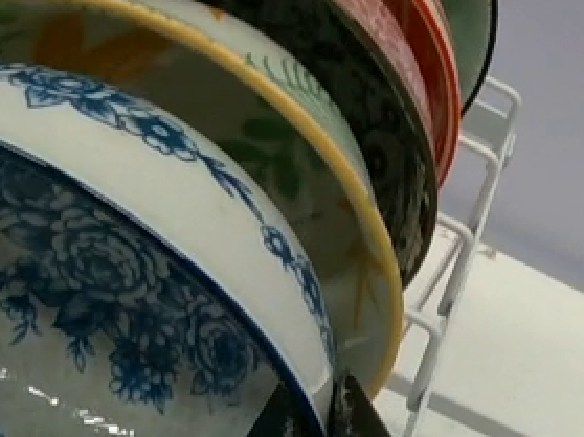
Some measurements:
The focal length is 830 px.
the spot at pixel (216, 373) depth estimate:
18.4 cm
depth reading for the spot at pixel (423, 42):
19.1 cm
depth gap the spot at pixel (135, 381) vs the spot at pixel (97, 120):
7.3 cm
